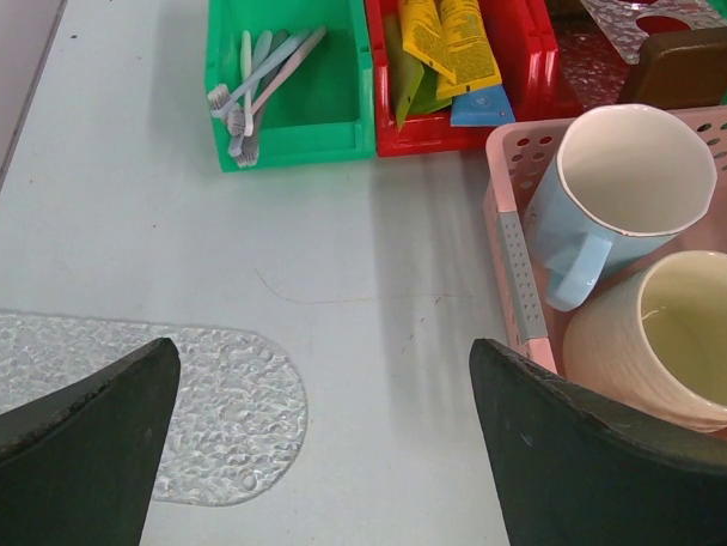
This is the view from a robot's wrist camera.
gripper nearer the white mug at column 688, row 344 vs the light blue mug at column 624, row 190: the light blue mug
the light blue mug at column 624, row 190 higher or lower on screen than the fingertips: higher
